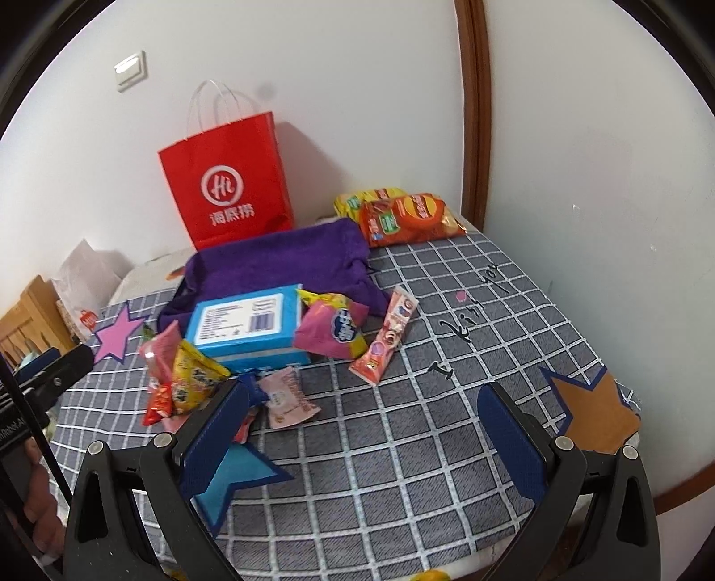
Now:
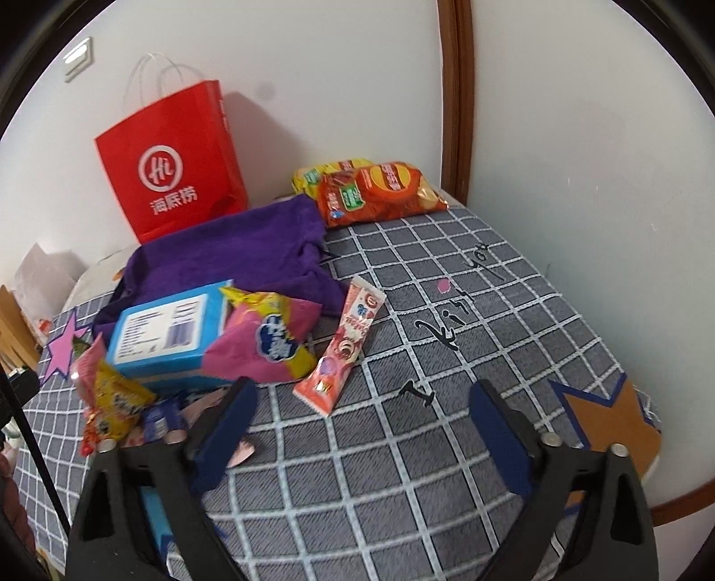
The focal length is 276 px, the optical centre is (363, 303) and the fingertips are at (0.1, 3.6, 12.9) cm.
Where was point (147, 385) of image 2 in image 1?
[223, 363]
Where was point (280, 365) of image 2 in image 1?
[345, 346]
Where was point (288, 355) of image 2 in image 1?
[351, 339]
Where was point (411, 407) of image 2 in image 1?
[436, 380]
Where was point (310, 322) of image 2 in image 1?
[362, 319]
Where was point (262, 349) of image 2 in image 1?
[334, 333]
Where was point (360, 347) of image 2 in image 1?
[400, 337]
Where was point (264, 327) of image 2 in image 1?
[337, 317]
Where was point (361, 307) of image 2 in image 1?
[401, 308]
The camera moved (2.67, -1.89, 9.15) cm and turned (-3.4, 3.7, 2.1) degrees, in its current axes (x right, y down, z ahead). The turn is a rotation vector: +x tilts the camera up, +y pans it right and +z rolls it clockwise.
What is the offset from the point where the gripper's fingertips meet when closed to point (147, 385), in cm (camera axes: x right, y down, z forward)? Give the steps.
Match in image 1: (223, 363)
Lens distortion: too large to triangulate
Estimated depth: about 19.9 cm
Right of the camera: about -21.0 cm
Down from the camera: about 7.9 cm
From the fingertips = (right, down, depth) - fingertips = (-21.0, 7.9, 19.9) - (0.1, 3.6, 12.9) = (-21.1, 4.3, 7.0) cm
Between the fingers? no
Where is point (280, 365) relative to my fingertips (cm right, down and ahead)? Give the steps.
Match in image 1: (345, 346)
Lens distortion: too large to triangulate
Estimated depth: about 19.9 cm
Right of the camera: about -6.2 cm
Down from the camera: about 4.7 cm
From the fingertips = (right, down, depth) - fingertips = (-6.2, 4.7, 19.9) - (0.1, 3.6, 12.9) = (-6.3, 1.1, 7.0) cm
Between the fingers? no
